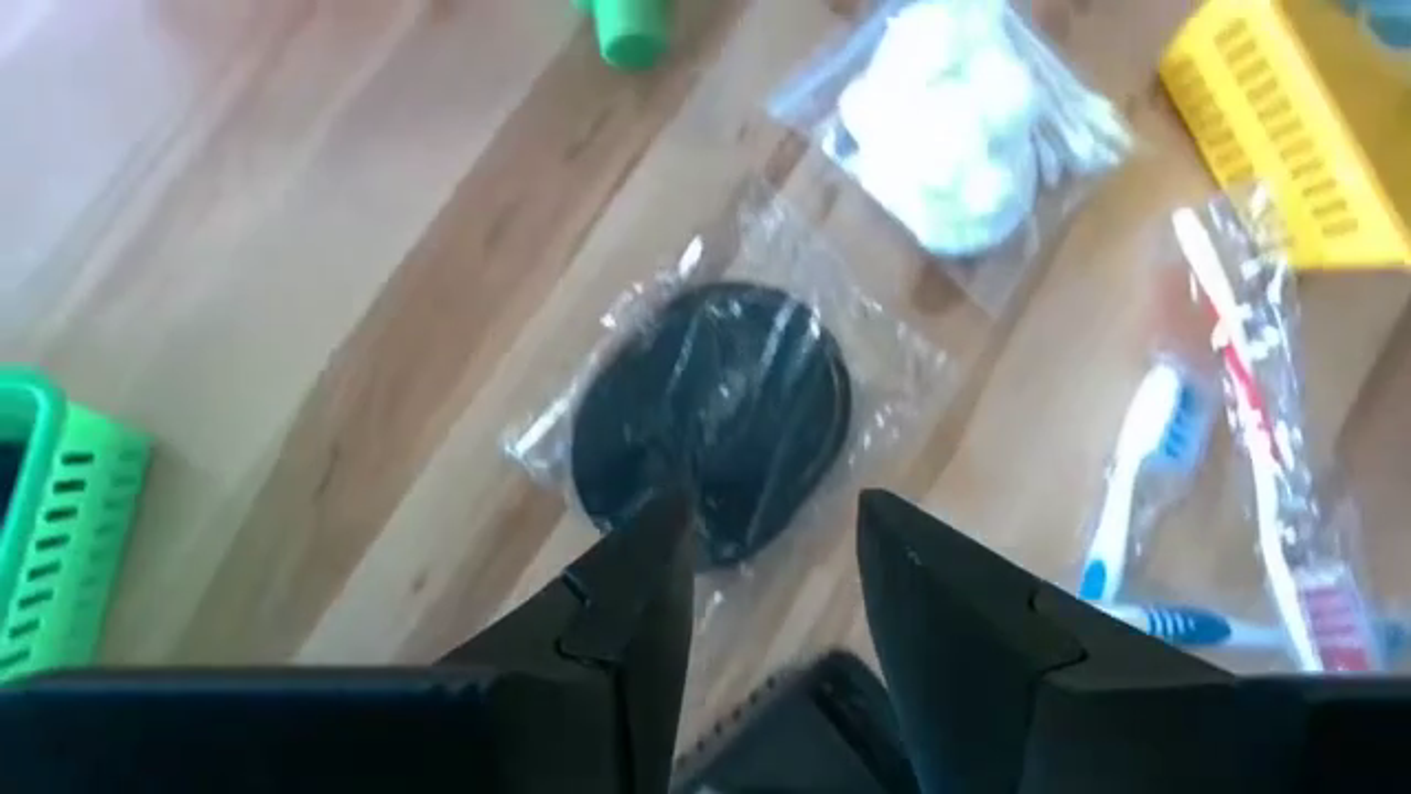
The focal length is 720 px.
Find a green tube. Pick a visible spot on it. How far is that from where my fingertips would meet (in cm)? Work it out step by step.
Where the fingertips would meet: pixel (776, 527), depth ~ 11.0 cm
Green tube: pixel (629, 45), depth ~ 22.5 cm
Ahead = object depth - fingertip depth = 22.5 - 11.0 = 11.5 cm
Right of the fingertips ~ -3.6 cm
Down from the fingertips ~ -13.2 cm
Total distance = sqrt(ahead**2 + right**2 + down**2) = sqrt(11.5**2 + (-3.6)**2 + (-13.2)**2) = 17.9 cm
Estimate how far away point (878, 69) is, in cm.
23.7
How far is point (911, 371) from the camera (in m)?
0.241
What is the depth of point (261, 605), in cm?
21.0
